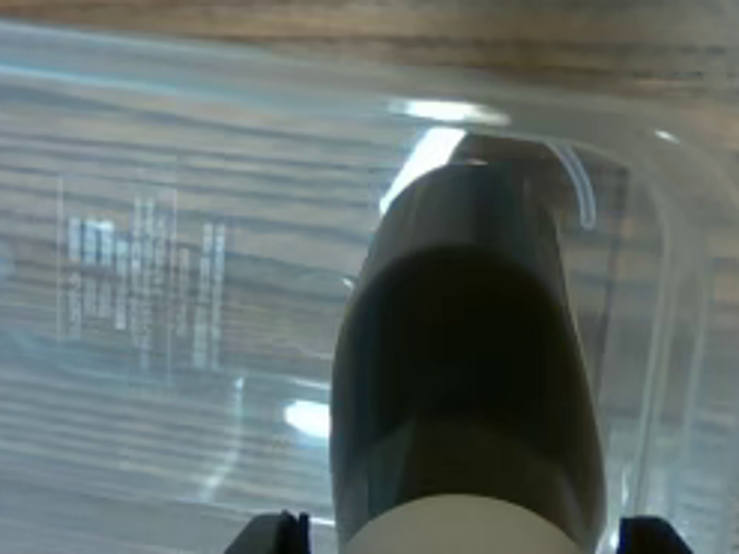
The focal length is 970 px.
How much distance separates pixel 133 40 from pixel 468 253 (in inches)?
4.75

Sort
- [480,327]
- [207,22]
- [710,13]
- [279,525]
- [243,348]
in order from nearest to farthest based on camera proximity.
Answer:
[279,525] < [480,327] < [710,13] < [207,22] < [243,348]

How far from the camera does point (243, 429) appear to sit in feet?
0.797

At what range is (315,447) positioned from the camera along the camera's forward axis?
240 millimetres

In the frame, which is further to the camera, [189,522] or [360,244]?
[189,522]

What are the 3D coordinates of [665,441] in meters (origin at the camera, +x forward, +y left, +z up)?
(0.219, -0.068, -0.037)

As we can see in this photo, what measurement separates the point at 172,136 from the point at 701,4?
0.120 m

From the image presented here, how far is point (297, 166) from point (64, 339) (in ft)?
0.249

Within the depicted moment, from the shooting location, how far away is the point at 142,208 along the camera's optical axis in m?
0.233

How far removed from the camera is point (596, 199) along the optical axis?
20.7 centimetres

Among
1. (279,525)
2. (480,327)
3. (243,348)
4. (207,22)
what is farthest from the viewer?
(243,348)

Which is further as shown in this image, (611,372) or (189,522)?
(189,522)

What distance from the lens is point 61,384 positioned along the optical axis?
25.1 cm

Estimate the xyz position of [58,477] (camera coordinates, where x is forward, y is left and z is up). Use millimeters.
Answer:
(259, 79, -51)

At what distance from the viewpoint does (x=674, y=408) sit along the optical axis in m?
0.216

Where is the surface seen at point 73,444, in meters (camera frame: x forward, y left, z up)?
(0.255, 0.074, -0.042)

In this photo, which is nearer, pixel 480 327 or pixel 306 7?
pixel 480 327

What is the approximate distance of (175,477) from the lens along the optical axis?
25.1 centimetres

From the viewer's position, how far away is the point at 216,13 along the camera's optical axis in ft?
0.706

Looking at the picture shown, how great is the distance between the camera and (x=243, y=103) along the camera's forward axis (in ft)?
0.720

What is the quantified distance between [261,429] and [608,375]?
85mm

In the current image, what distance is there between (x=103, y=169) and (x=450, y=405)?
0.149 meters

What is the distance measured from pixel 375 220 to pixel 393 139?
1.9 cm
